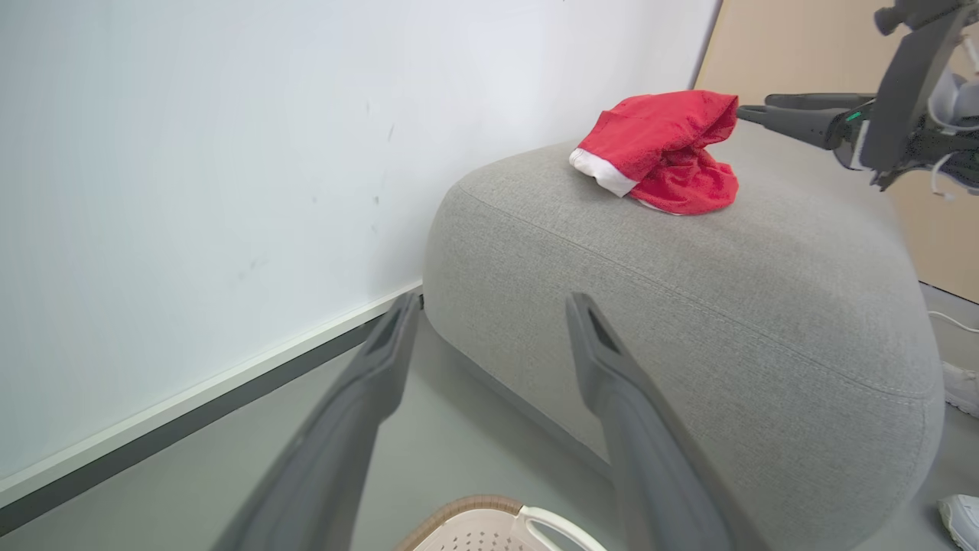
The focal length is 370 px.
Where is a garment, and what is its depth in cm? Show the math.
Location: (640, 151)
Opposite edges: (571, 153), (706, 152)
Span in the image = sqrt((706 - 571)^2 + (153 - 152)^2) = 135 px
Actual span: about 14.6 cm
Distance = focal length * actual span / span in the image = 370 * 14.6 / 135 = 40.0 cm
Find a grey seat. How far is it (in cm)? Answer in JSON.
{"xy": [756, 295], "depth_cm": 31.4}
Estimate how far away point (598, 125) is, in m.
0.446
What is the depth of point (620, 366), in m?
0.087
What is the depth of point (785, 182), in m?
0.505
